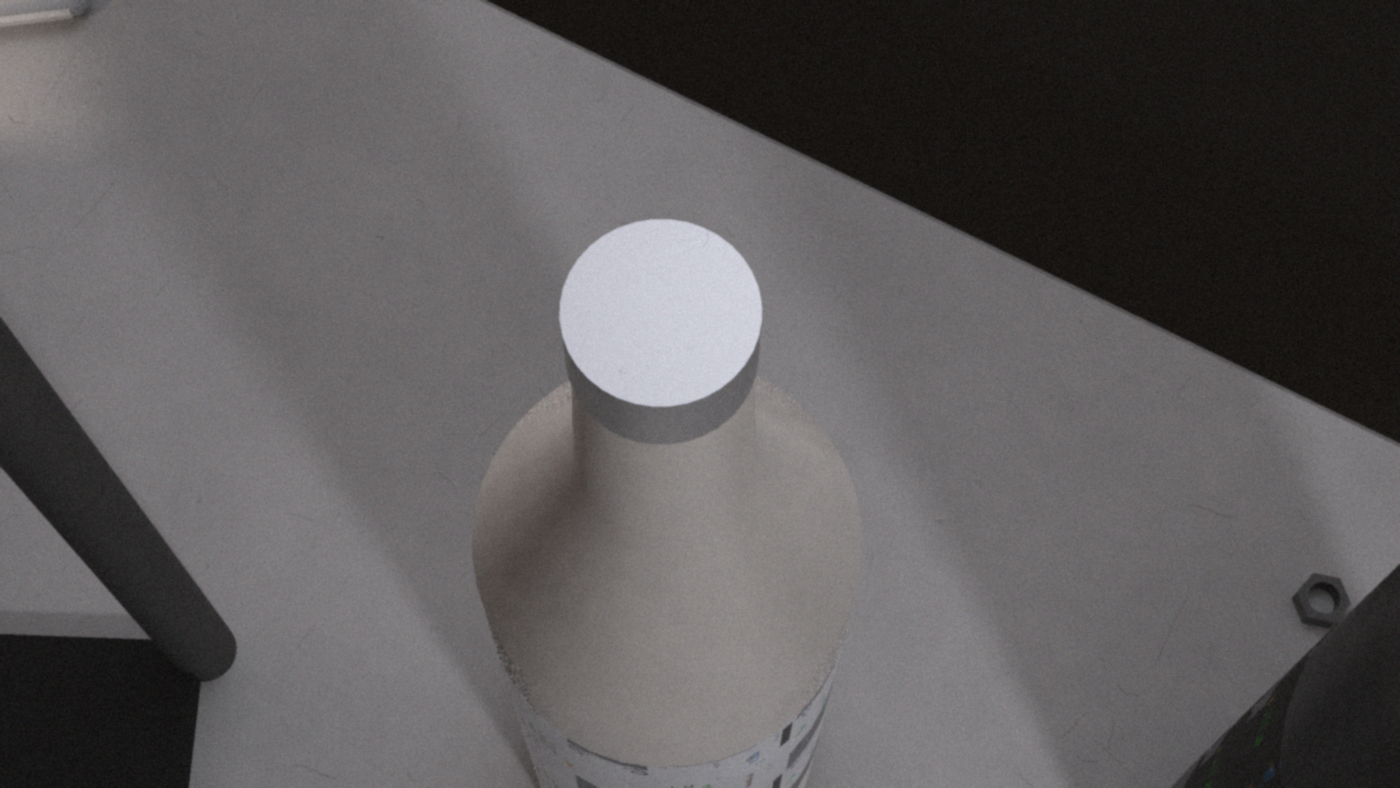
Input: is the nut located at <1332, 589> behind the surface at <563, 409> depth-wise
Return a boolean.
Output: True
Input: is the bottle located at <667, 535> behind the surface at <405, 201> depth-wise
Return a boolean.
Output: False
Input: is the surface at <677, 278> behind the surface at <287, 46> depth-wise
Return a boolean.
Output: False
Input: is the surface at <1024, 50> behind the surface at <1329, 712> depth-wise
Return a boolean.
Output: True
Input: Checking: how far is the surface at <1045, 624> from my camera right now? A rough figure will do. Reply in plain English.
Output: It's roughly 636 millimetres from the lens.
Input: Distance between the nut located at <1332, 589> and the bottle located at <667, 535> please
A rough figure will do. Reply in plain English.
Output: Roughly 301 millimetres in a straight line.
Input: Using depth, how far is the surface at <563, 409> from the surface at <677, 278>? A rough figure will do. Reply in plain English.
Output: Close to 85 millimetres.
